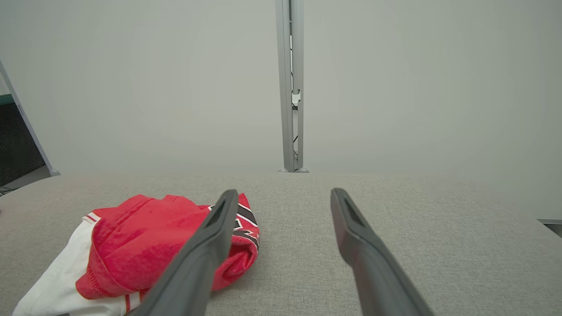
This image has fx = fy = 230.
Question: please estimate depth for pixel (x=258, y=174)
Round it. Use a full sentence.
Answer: The range from the camera to pixel (x=258, y=174) is 0.49 m.

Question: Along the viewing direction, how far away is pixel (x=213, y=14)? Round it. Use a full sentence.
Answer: Looking through the camera, pixel (x=213, y=14) is about 0.65 m away.

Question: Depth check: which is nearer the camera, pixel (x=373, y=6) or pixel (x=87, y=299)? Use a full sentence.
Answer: Depth-wise, of pixel (x=373, y=6) and pixel (x=87, y=299), the nearer is pixel (x=87, y=299).

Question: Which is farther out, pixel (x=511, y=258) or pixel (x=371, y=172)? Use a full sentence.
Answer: Checking pixel (x=511, y=258) against pixel (x=371, y=172), the farther from the camera turns out to be pixel (x=371, y=172).

